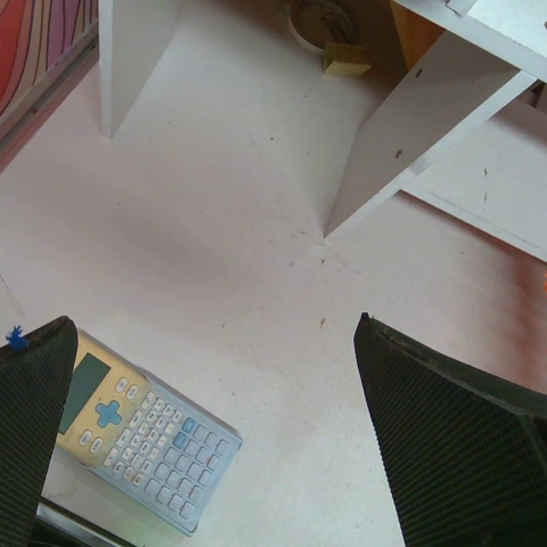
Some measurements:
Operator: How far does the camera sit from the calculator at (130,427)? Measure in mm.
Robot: approx. 344 mm
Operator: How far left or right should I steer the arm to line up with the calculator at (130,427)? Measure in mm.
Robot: left 67 mm
